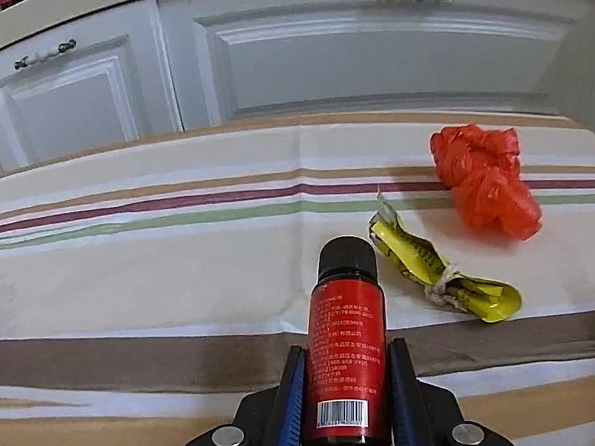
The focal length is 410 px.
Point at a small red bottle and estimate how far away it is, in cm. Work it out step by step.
Pixel: (346, 342)
Opposite edges: (305, 351), (387, 351)
Span in the image = 387 - 305 = 82 px
Physical span: about 2.2 cm
Distance from the camera = focal length * physical span / span in the image = 410 * 2.2 / 82 = 11.0 cm
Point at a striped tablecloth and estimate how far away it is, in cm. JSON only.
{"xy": [72, 316], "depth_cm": 19.2}
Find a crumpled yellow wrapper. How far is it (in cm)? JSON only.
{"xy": [442, 275], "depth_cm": 19.1}
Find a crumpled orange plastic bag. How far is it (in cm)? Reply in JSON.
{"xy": [485, 185], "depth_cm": 21.8}
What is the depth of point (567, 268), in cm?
21.3
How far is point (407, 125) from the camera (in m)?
0.344
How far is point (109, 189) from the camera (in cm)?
28.4
